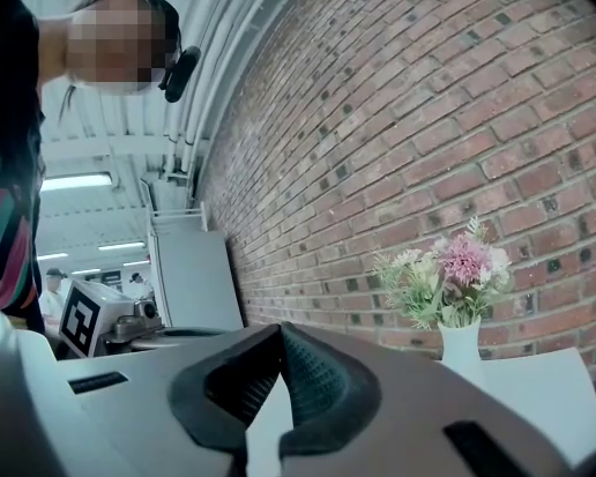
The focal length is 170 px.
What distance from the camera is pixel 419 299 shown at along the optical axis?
217 mm

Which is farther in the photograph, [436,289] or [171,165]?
[171,165]

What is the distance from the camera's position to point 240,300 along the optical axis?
139.3cm

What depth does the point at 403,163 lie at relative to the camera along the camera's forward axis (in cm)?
41.1

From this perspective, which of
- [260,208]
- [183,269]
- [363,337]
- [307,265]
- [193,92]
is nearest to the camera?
[363,337]

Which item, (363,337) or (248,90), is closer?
(363,337)

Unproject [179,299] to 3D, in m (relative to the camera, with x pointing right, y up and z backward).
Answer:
(-0.800, -0.425, -1.012)

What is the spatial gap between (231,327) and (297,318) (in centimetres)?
66.9

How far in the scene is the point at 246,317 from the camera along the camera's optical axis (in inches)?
52.15

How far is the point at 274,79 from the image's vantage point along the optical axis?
76.4cm

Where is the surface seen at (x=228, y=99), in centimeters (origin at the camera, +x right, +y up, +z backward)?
(-61.9, 129.0, -129.4)

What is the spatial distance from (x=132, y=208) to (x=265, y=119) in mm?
3662

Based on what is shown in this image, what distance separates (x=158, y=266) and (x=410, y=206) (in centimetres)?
139.9

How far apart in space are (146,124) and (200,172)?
100.2cm

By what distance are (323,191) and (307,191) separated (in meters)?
0.085

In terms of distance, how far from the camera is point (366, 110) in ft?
1.496

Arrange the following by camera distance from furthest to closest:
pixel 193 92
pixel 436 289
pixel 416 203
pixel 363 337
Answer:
pixel 193 92 > pixel 363 337 > pixel 416 203 > pixel 436 289

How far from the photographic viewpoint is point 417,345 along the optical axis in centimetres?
40.8

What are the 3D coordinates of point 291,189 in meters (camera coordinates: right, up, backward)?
(-0.026, 0.215, -0.761)

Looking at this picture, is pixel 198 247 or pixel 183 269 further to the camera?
pixel 198 247

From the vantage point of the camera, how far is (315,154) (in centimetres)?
63.3

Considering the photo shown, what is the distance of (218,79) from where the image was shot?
0.982m

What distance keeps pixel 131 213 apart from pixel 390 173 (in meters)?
4.438
